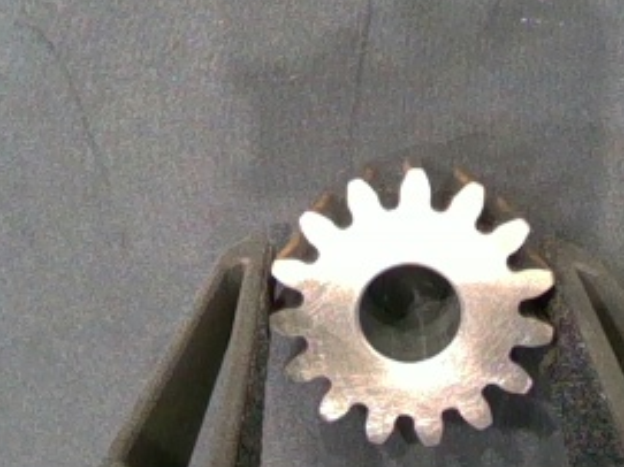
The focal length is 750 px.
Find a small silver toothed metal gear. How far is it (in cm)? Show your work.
Location: (415, 364)
Edges: (412, 169), (412, 417)
Size in the image = 417 - 169 = 248 px
Real size ≈ 3.9 cm
Depth = focal length * real size / size in the image = 750 * 3.9 / 248 = 11.8 cm
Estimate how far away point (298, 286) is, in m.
0.11
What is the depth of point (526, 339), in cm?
11.6
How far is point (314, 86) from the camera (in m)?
0.12
